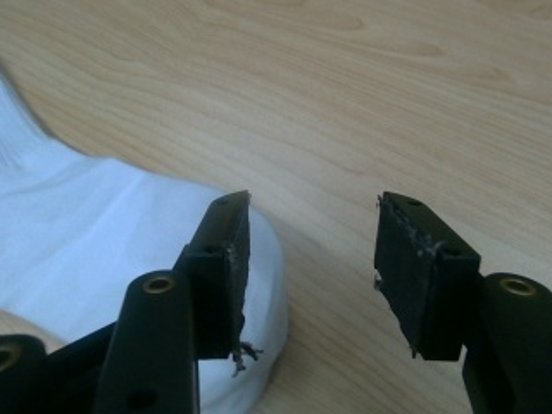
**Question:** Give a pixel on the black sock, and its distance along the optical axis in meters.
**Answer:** I can't find the black sock in this picture.

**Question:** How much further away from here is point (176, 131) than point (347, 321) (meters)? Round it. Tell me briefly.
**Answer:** 0.05 meters.

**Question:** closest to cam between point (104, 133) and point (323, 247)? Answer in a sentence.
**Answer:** Point (323, 247) is closer.

